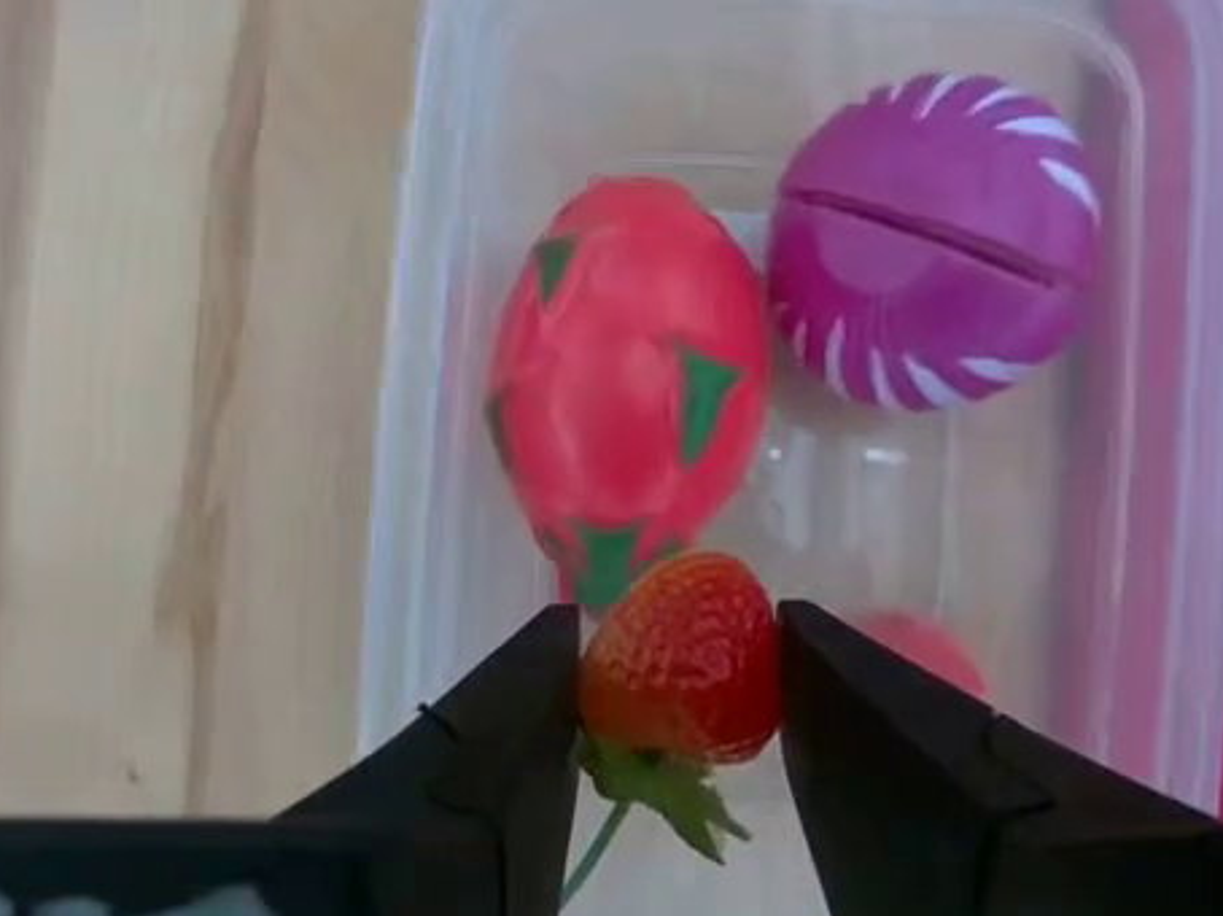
Planning a pinch grasp on the purple-and-white striped ball: how wide is it?
a) 0.110 metres
b) 0.240 metres
c) 0.023 metres
d) 0.050 metres

d) 0.050 metres

Which is nearer in depth, the purple-and-white striped ball or the tiny strawberry seen at (680, 664)?
a) the purple-and-white striped ball
b) the tiny strawberry

b) the tiny strawberry

What's the straight distance from the tiny strawberry seen at (680, 664) over to the purple-and-white striped ball seen at (938, 214)?
a) 0.144 metres
b) 0.084 metres
c) 0.029 metres
d) 0.050 metres

b) 0.084 metres

